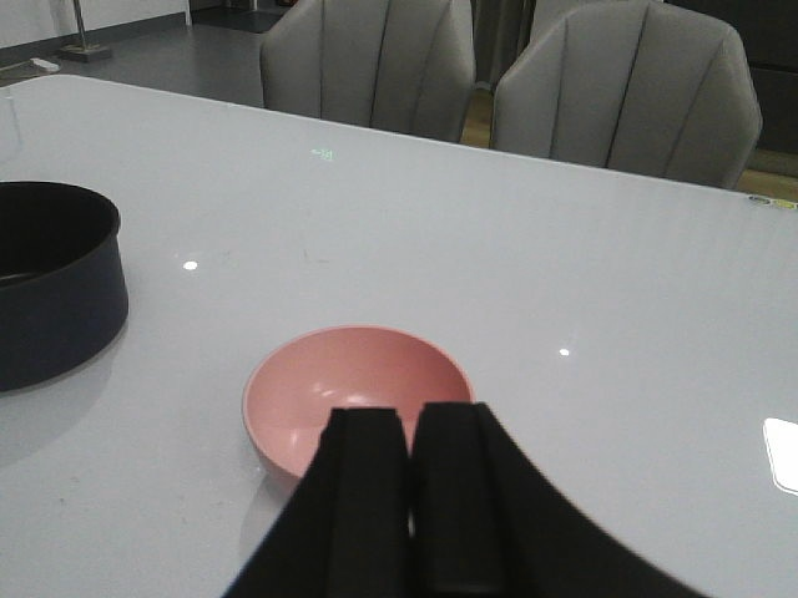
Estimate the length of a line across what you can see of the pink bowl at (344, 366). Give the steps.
Physical size ≈ 13.5 cm
Edges: (246, 425), (450, 359)
Size in pixels = √((450 − 246)² + (425 − 359)²) = 214 px
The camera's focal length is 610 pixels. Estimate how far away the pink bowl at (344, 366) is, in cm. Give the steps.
Depth = focal length × physical size / size in pixels = 610 × 13.5 / 214 = 38.5 cm
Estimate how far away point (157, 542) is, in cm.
33.4
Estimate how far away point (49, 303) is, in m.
0.401
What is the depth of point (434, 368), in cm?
40.4
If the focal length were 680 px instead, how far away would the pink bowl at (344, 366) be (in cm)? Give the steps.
Depth = focal length × physical size / size in pixels = 680 × 13.5 / 214 = 42.9 cm
